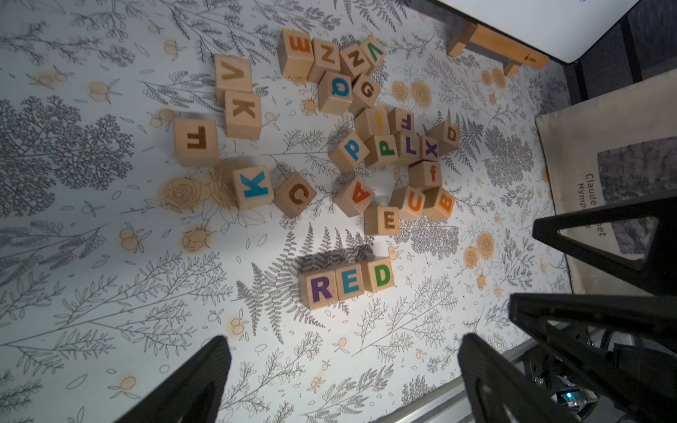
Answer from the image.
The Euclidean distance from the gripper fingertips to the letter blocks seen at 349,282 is 14.3 cm.
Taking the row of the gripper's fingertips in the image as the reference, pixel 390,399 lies below it.
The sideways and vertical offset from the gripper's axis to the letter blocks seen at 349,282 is 0.8 cm to the right and 7.9 cm down.
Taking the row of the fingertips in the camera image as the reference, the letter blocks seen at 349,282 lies above it.
